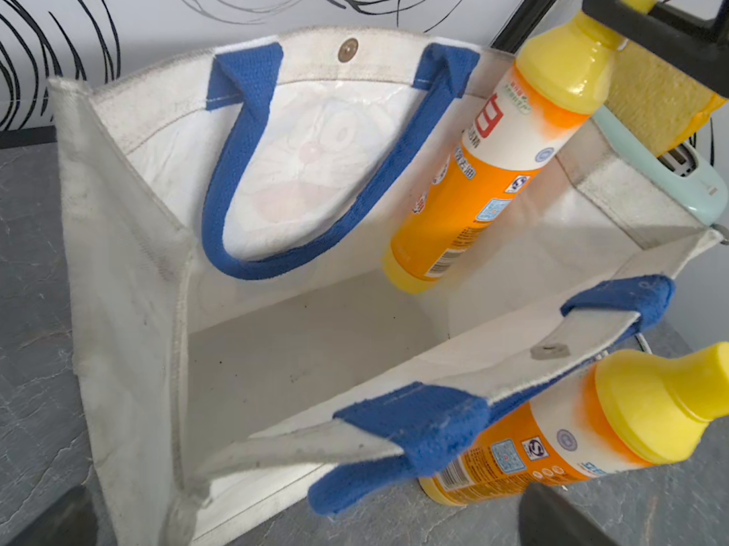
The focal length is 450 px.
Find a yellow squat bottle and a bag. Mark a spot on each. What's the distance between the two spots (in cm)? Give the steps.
Yellow squat bottle: pixel (550, 92), depth ~ 24.5 cm
Bag: pixel (268, 374), depth ~ 37.1 cm
Gap across the image ~ 24.1 cm
Depth gap = 37.1 - 24.5 = 12.6 cm
Distance = sqrt(gap across the image**2 + depth gap**2) = sqrt(24.1**2 + 12.6**2) = 27.2 cm
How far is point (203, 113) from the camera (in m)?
0.210
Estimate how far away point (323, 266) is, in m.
0.398
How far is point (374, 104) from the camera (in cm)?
28.8
